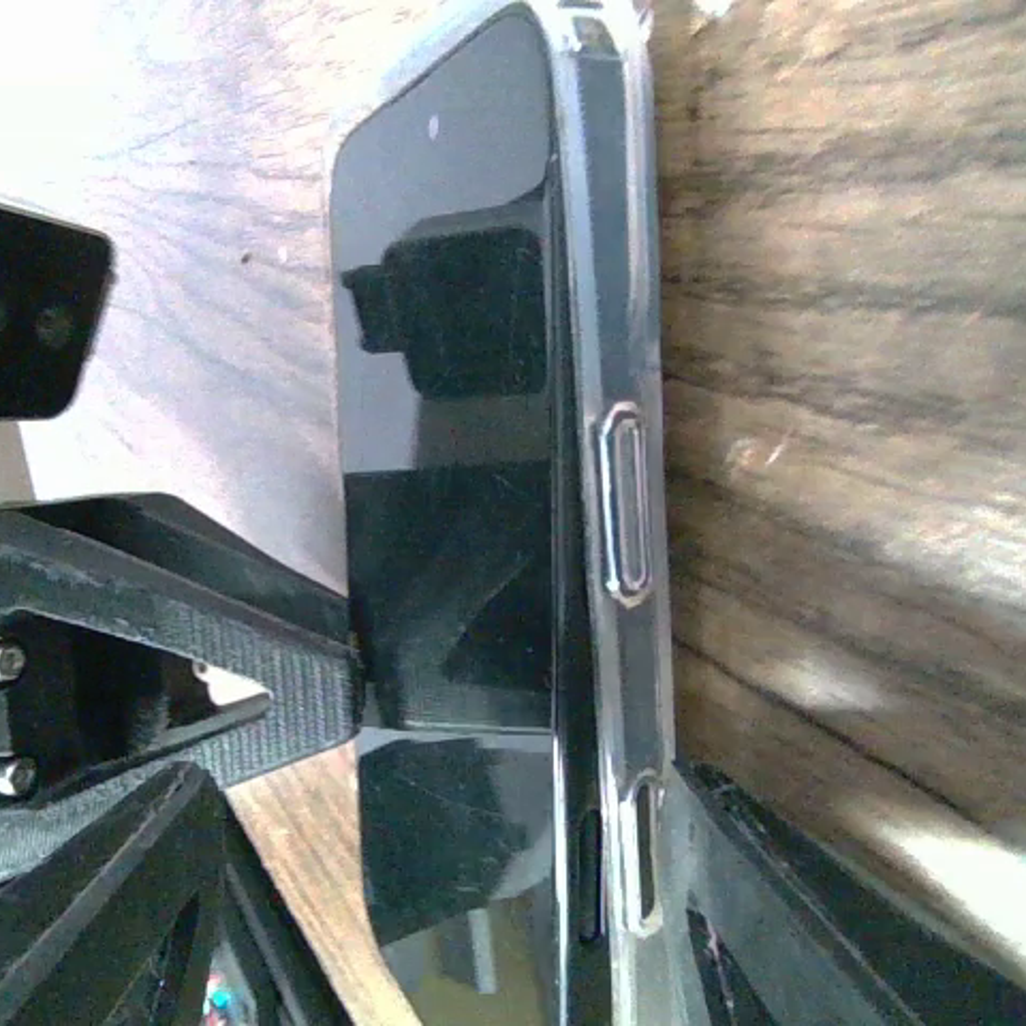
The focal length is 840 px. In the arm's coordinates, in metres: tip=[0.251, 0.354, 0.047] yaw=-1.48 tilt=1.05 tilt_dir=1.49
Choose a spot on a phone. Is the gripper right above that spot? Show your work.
Phone: at (490, 204)
Spot straight below the gripper: (519, 786)
Gap right in the image ~ -0.012 m
Gap up in the image ~ 0.067 m
Image right, in the arm's axes = (cos(yaw), sin(yaw)) = (cos(-1.48), sin(-1.48)) = (0.091, -0.996)
Image up, in the arm's axes = (-sin(yaw), cos(yaw)) = (0.996, 0.091)
Move = gap right * image right + gap up * image up = -0.012 * (0.091, -0.996) + 0.067 * (0.996, 0.091) = (0.066, 0.018) m
Target = tip + move = (0.251, 0.354) + (0.066, 0.018) = (0.317, 0.372) m
Distance to move = sqrt(0.066**2 + 0.018**2) = 0.068 m
Lined up (within 0.02 m)? 0.068 >= 0.02, so no
